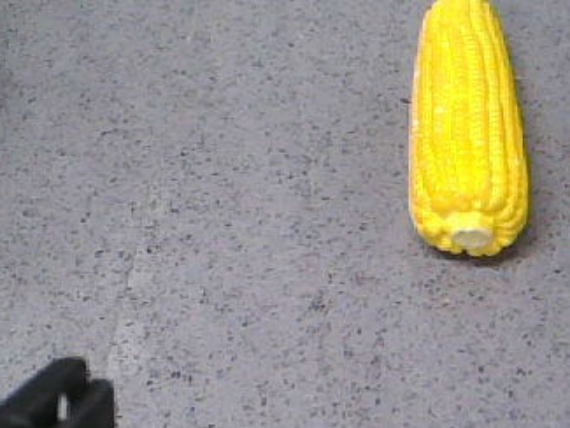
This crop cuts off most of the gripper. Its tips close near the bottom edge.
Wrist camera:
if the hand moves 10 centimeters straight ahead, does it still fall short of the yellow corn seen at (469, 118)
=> Yes
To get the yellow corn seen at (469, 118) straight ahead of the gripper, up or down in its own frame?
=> Down
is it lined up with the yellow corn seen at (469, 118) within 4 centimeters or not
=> No
